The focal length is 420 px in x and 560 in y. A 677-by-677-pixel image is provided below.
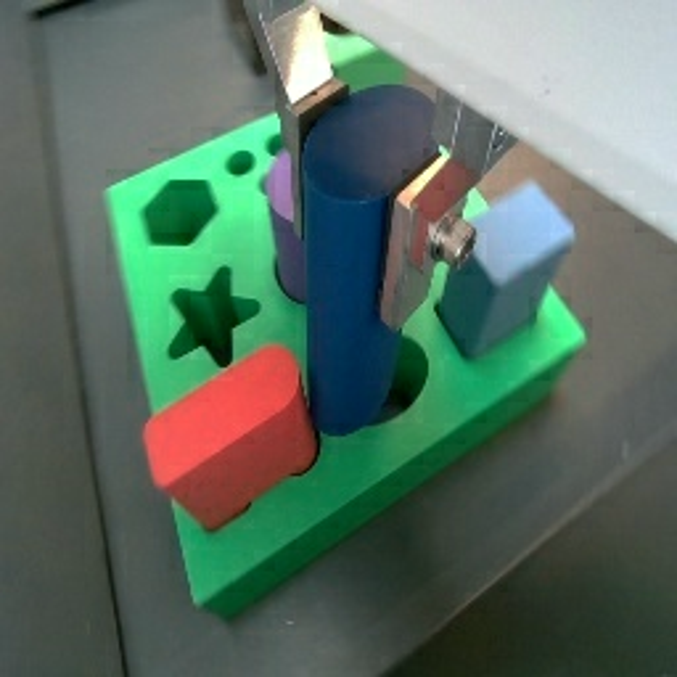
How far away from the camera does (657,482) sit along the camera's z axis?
0.806 feet

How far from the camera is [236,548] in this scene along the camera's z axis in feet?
0.637

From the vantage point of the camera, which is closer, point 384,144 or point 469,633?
point 384,144

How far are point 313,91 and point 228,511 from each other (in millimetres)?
140

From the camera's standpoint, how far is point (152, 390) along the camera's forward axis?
0.228 m

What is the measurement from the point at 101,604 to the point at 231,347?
0.135 meters

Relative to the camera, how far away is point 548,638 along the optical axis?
21.5 cm

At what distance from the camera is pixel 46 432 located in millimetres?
249

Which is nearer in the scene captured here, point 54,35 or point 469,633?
point 469,633

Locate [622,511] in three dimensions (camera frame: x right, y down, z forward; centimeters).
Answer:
(17.1, 7.5, 23.9)

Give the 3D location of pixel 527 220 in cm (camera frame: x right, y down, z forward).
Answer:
(9.6, -4.4, 20.1)

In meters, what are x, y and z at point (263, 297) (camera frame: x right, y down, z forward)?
(-0.041, -0.020, 0.252)

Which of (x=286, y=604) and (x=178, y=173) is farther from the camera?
(x=178, y=173)

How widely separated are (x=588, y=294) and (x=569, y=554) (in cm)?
14.9

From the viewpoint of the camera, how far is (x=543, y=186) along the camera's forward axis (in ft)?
1.162

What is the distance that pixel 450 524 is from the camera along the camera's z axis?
241 mm

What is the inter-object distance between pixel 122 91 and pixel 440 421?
1.377ft

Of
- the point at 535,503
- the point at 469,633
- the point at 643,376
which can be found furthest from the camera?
the point at 643,376

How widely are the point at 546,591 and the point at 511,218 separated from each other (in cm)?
15.2

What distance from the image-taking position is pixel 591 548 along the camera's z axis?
0.760ft

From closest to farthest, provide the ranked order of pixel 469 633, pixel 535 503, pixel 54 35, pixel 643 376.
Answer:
pixel 469 633 → pixel 535 503 → pixel 643 376 → pixel 54 35

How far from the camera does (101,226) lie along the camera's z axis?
0.352 m
